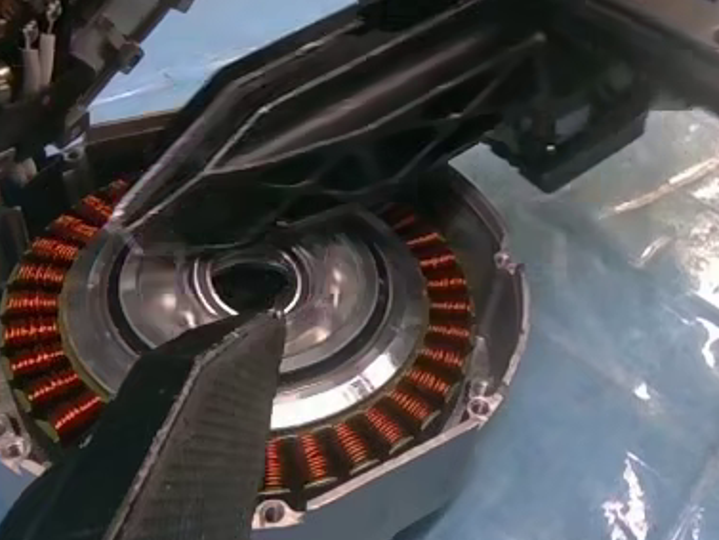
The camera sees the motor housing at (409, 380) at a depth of 11.5 centimeters.
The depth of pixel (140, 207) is 11.9 centimeters.
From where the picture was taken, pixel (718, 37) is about 9.6 centimeters away.
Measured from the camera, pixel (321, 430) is 11.0 centimeters away.
